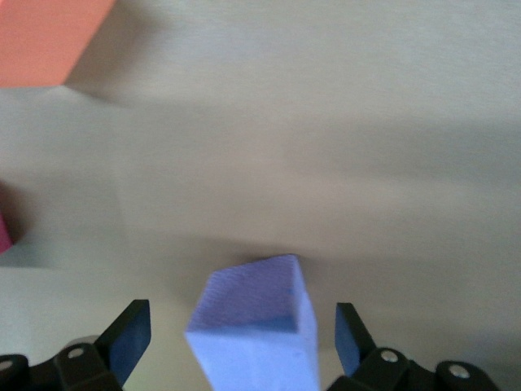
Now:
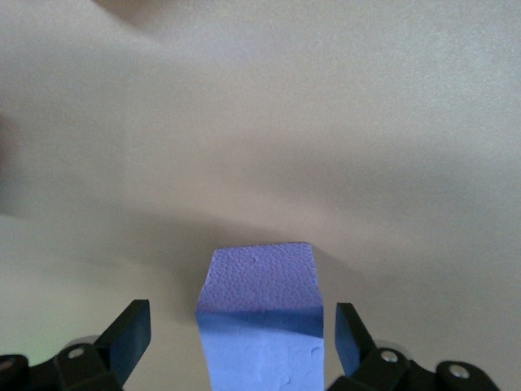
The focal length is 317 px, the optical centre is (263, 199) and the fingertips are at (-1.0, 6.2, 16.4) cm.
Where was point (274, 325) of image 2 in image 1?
[254, 336]
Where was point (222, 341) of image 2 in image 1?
[215, 355]
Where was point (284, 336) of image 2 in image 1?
[265, 345]
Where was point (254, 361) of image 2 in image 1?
[247, 370]
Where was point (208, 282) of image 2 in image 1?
[199, 303]
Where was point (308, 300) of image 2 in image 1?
[281, 310]
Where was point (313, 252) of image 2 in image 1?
[296, 262]
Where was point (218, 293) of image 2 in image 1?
[204, 312]
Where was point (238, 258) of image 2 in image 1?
[229, 277]
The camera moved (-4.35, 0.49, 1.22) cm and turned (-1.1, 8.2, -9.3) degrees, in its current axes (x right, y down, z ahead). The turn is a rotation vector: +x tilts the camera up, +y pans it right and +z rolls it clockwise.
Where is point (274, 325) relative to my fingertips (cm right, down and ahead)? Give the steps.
In image 1: (254, 336)
Lens distortion: small
Without the rotation = (254, 336) rotated by (1.1, -8.2, 9.3) degrees = (187, 324)
Disparity in x = 187 − 274 = -87 px
Pixels from centre = 187 − 263 = -76 px
Depth = (focal length × move right − pixels from centre × move ahead) / disparity = (317 × (-4.35) − (-76) × 1.22) / (-87) = (-1378.95 − (-92.72)) / (-87) = -1286.23 / (-87) = 14.8 cm
Right of the camera = (x − centre x) × depth / focal length = (274 − 263) × 14.8 / 317 = 0.5 cm
Down from the camera = (y − centre y) × depth / focal length = (325 − 199) × 14.8 / 317 = 5.9 cm
From the fingertips = (right, down, depth) − fingertips = (0.5, 5.9, 14.8) − (-1.0, 6.2, 16.4) = (1.5, -0.3, -1.6) cm
Between the fingers? yes
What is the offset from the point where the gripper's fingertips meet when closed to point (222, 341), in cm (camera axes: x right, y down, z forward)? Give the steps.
In image 1: (215, 355)
Lens distortion: small
Without the rotation = (215, 355) rotated by (1.1, -8.2, 9.3) degrees = (143, 340)
Disparity in x = 143 − 222 = -79 px
Pixels from centre = 143 − 263 = -120 px
Depth = (focal length × move right − pixels from centre × move ahead) / disparity = (317 × (-4.35) − (-120) × 1.22) / (-79) = (-1378.95 − (-146.4)) / (-79) = -1232.55 / (-79) = 15.6 cm
Right of the camera = (x − centre x) × depth / focal length = (222 − 263) × 15.6 / 317 = -2.0 cm
Down from the camera = (y − centre y) × depth / focal length = (341 − 199) × 15.6 / 317 = 7.0 cm
From the fingertips = (right, down, depth) − fingertips = (-2.0, 7.0, 15.6) − (-1.0, 6.2, 16.4) = (-1.0, 0.8, -0.8) cm
Between the fingers? yes
